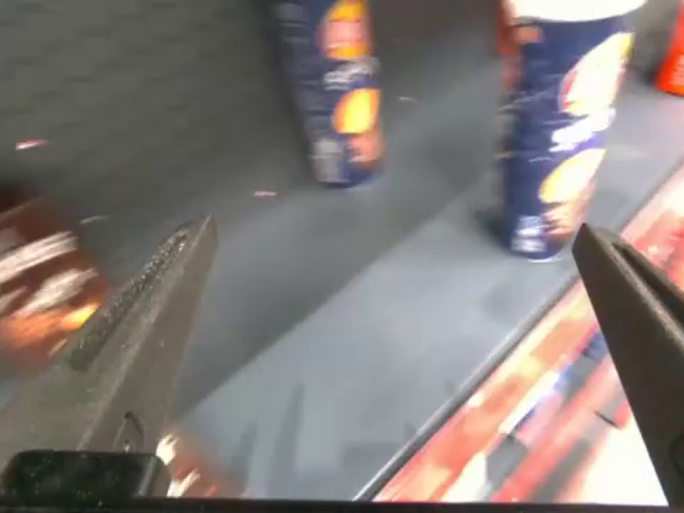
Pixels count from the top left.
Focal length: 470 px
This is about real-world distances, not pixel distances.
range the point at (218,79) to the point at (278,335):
0.208 m
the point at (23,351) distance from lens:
0.327 m
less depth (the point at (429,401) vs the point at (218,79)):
the point at (429,401)
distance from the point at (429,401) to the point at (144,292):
0.253 m
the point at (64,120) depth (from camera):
0.317 m
